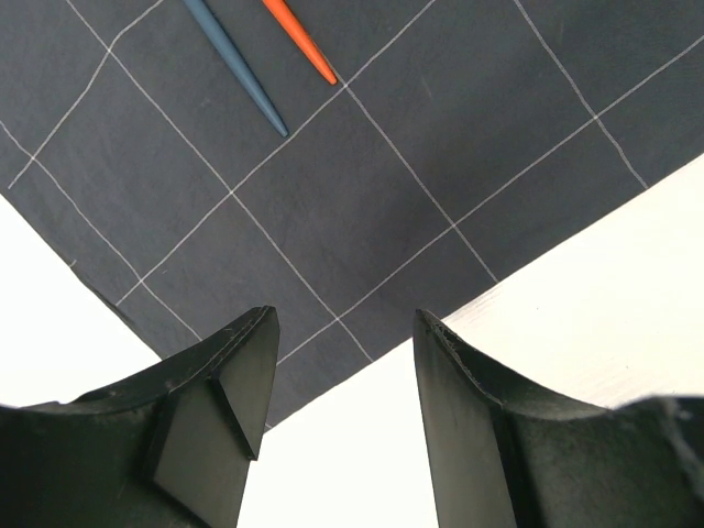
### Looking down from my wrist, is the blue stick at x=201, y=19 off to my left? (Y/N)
Y

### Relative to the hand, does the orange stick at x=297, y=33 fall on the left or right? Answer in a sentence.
That's left.

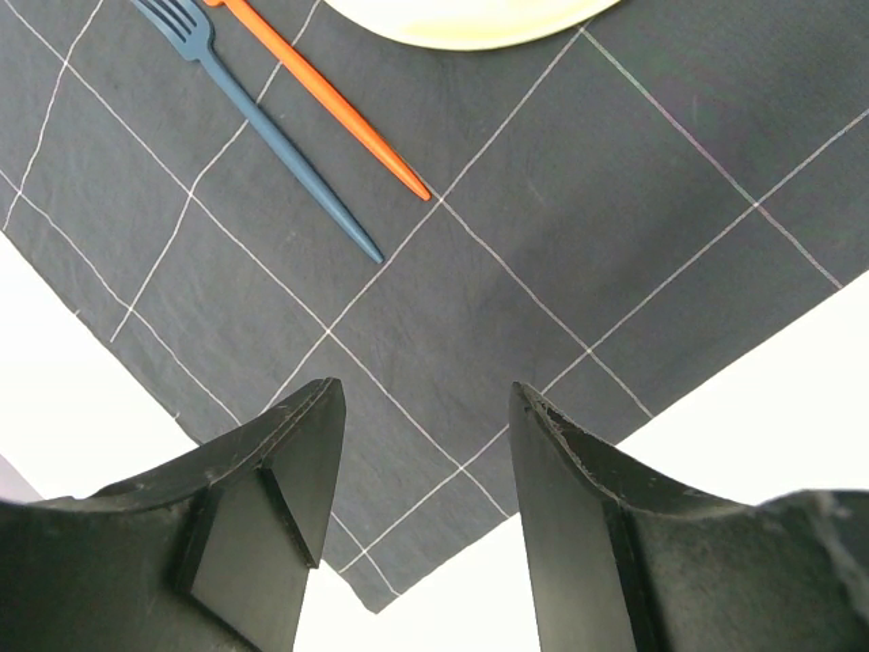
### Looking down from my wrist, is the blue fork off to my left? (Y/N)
Y

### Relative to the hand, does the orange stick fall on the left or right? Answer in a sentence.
That's left.

